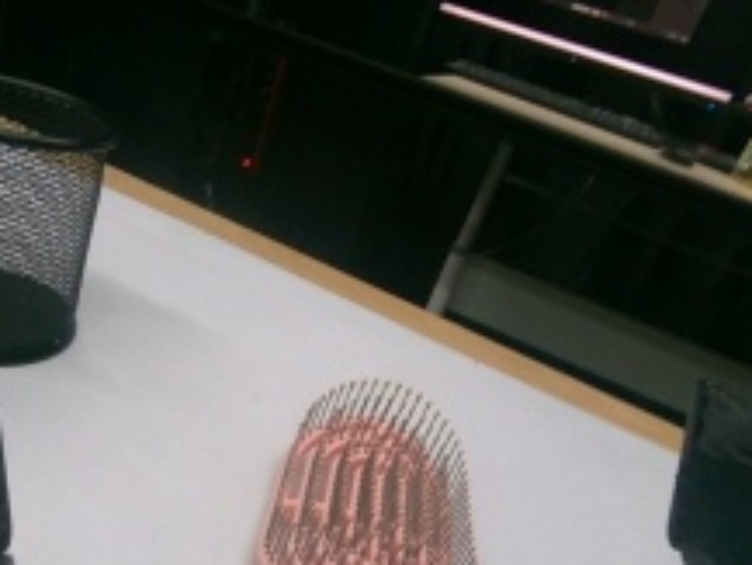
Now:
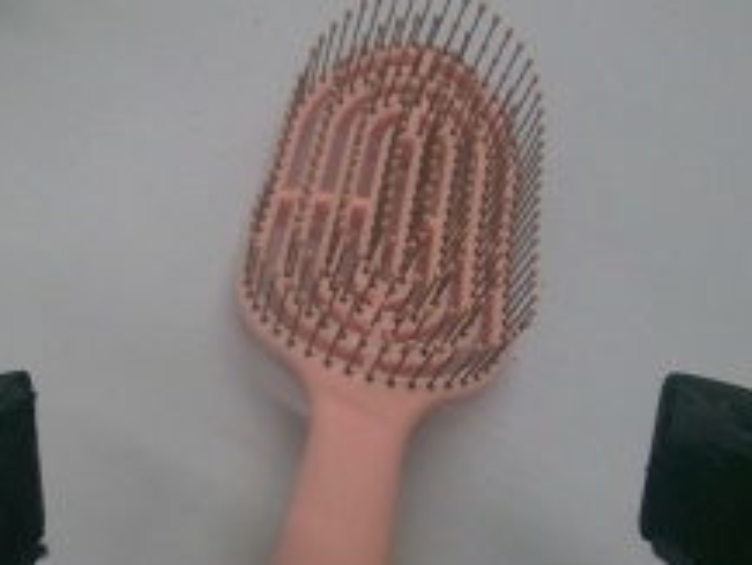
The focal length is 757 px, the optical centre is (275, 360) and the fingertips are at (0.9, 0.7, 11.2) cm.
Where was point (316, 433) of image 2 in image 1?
out of view
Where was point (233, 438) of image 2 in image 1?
out of view
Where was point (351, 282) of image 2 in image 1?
[345, 559]
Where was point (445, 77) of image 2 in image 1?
[396, 439]
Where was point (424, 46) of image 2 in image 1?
[382, 416]
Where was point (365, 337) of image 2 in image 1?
out of view
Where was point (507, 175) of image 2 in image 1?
[443, 505]
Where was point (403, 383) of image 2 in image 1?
out of view
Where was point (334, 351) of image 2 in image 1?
out of view
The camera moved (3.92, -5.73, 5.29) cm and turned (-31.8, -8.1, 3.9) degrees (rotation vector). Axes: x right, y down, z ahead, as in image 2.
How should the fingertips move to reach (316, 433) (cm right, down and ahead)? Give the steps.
In image 1: out of view, so can't triangulate
Estimated depth ~ 16.3 cm
Right of the camera = (x - centre x) * depth / focal length = (316 - 275) * 16.3 / 757 = 0.9 cm
Down from the camera = (y - centre y) * depth / focal length = (433 - 360) * 16.3 / 757 = 1.6 cm
From the fingertips = (right, down, depth) - fingertips = (0.9, 1.6, 16.3) - (0.9, 0.7, 11.2) = (0.0, 0.9, 5.1) cm
Between the fingers? no
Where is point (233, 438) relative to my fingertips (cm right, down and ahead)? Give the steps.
In image 1: out of view, so can't triangulate
Estimated depth ~ 17.5 cm
Right of the camera = (x - centre x) * depth / focal length = (233 - 275) * 17.5 / 757 = -1.0 cm
Down from the camera = (y - centre y) * depth / focal length = (438 - 360) * 17.5 / 757 = 1.8 cm
From the fingertips = (right, down, depth) - fingertips = (-1.0, 1.8, 17.5) - (0.9, 0.7, 11.2) = (-1.9, 1.1, 6.3) cm
Between the fingers? no
